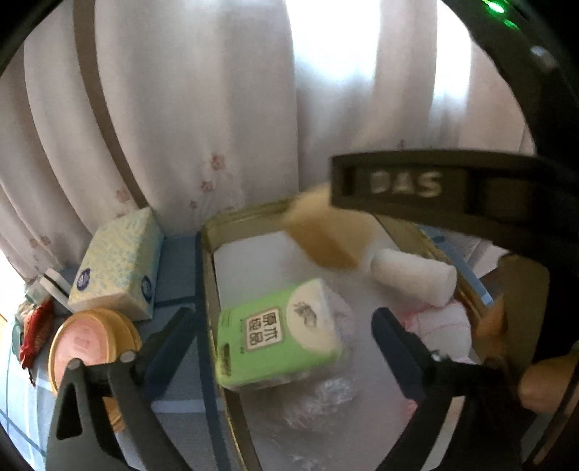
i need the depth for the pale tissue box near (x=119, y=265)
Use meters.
Around 0.177 meters
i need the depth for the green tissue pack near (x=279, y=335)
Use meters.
Around 0.113 meters
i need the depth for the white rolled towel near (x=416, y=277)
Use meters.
Around 0.154 meters
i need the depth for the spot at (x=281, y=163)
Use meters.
Around 0.243 meters
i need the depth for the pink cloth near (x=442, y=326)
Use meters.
Around 0.129 meters
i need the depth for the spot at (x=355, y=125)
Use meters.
Around 0.228 meters
